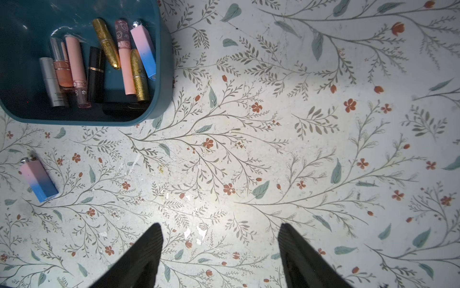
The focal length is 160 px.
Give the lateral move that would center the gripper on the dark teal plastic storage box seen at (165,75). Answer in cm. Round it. 8 cm to the left.
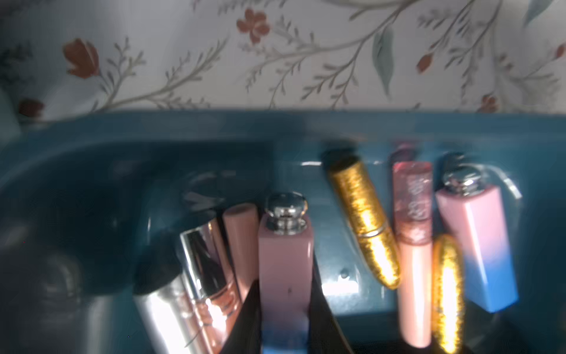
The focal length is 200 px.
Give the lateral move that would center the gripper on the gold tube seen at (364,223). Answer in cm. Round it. 4 cm to the right.
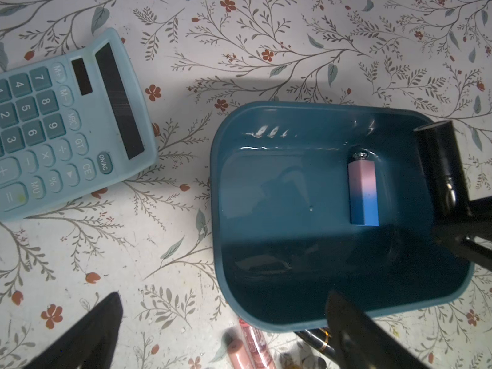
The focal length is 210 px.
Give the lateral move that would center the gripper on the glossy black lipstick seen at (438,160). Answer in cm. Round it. 15 cm to the right.
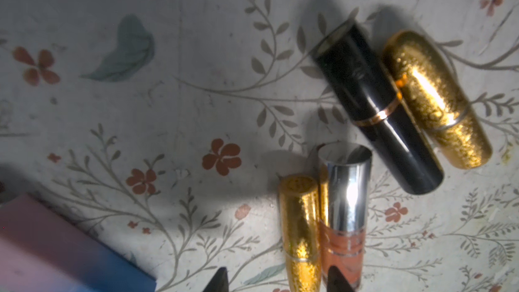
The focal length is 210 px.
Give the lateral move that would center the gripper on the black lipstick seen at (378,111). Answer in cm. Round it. 4 cm to the right.
